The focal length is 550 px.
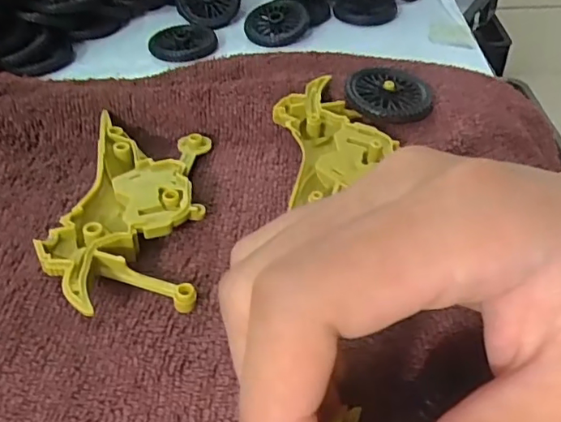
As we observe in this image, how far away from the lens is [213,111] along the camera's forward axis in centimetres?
24.2

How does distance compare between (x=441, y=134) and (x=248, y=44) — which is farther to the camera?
(x=248, y=44)

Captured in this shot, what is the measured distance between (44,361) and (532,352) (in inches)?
5.23

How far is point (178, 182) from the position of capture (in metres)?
0.21

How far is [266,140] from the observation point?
0.24m

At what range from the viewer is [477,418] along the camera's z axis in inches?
3.98

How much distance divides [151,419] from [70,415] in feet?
0.07

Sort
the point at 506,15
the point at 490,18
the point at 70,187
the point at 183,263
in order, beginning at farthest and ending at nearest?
the point at 506,15
the point at 490,18
the point at 70,187
the point at 183,263

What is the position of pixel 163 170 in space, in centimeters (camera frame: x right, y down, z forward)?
(-4.6, -1.6, 21.4)

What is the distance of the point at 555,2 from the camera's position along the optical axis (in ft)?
6.82

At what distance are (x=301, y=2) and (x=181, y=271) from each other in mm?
215

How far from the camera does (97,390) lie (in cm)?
15.5

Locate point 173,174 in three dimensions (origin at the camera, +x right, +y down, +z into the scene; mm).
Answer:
(-42, -14, 212)

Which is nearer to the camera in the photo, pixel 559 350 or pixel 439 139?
pixel 559 350

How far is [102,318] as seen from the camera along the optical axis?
17.2 cm

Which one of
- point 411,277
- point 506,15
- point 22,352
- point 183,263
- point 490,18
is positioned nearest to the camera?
point 411,277

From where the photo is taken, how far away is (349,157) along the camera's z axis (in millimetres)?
213

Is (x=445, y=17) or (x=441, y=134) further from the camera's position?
(x=445, y=17)

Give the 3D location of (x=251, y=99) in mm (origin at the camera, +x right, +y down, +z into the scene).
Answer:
(-13, -50, 244)

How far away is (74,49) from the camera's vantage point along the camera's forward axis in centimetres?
32.1

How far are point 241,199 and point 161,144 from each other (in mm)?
55

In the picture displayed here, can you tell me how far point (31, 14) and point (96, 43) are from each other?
38 mm

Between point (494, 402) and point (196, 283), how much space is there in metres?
0.11
